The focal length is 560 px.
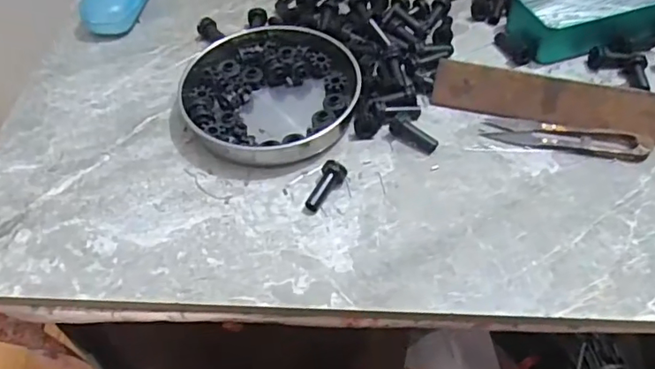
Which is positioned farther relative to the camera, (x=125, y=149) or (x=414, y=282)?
(x=125, y=149)

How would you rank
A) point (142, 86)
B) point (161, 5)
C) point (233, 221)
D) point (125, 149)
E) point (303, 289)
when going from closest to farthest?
point (303, 289) < point (233, 221) < point (125, 149) < point (142, 86) < point (161, 5)

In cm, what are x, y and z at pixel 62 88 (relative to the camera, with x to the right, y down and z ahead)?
(-23.3, -8.4, 48.9)

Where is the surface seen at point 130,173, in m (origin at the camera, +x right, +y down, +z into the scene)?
(-0.149, -0.008, 0.421)

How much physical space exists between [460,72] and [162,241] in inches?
10.40

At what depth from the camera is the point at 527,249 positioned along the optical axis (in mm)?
366

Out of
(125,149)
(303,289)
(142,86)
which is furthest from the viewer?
(142,86)

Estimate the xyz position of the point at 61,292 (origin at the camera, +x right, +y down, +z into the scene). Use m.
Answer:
(-0.169, 0.069, 0.354)

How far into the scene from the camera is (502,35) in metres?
0.502

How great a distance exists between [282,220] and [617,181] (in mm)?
242

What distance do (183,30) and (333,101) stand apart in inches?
7.51

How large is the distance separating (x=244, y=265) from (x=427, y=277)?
0.391 feet

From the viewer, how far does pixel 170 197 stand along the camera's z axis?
1.325 ft

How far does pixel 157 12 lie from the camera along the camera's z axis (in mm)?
560

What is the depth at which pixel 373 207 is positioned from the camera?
15.43 inches

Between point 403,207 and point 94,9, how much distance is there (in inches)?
13.89

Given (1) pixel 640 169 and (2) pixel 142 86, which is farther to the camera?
(2) pixel 142 86

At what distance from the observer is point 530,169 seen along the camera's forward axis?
0.409 meters

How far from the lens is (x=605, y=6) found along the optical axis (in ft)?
1.692

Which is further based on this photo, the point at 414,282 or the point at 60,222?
the point at 60,222

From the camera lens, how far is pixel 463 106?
453mm

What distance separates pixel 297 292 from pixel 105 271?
0.422 ft

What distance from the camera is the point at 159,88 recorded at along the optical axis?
18.96 inches
